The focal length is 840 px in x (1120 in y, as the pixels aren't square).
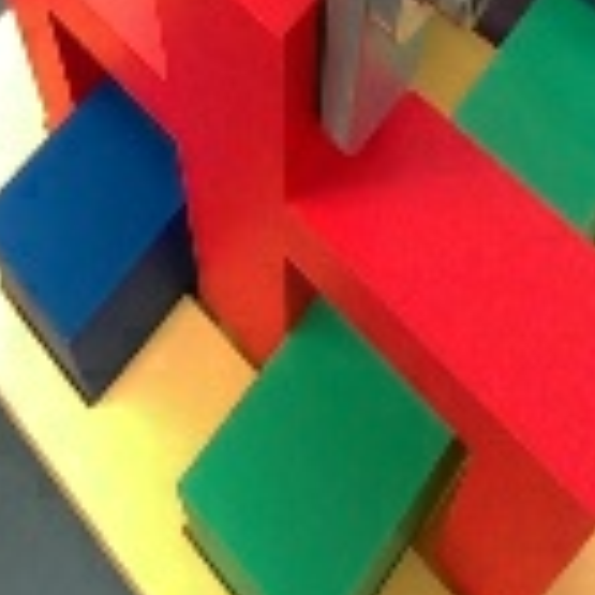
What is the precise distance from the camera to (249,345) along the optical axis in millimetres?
206

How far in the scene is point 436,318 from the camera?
14.5 cm

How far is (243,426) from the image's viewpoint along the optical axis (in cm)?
17.5

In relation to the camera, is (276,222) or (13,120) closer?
(276,222)

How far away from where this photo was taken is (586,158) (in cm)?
19.7

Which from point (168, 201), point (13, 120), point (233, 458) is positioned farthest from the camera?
point (13, 120)

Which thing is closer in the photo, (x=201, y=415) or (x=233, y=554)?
(x=233, y=554)

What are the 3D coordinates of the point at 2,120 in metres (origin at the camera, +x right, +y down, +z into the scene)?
(-0.087, -0.039, 0.239)

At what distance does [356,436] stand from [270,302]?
0.093 ft

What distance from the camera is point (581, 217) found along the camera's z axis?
192mm

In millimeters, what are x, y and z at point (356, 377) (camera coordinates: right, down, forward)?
(12, 12, 179)

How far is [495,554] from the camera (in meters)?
0.17

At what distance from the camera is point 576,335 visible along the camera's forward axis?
0.14m

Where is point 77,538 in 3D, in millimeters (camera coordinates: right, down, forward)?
(-65, 54, 250)

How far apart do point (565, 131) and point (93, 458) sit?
127 mm

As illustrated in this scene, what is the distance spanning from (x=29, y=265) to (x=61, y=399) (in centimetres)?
3.0

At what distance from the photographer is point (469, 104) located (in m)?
0.20

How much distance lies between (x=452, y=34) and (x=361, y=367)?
103 millimetres

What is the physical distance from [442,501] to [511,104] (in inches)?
2.87

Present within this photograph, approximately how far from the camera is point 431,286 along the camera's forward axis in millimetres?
147

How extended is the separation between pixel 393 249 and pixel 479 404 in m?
0.03

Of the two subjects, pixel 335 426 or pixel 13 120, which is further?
pixel 13 120

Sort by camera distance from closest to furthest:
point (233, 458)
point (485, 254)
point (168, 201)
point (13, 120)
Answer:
point (485, 254) → point (233, 458) → point (168, 201) → point (13, 120)
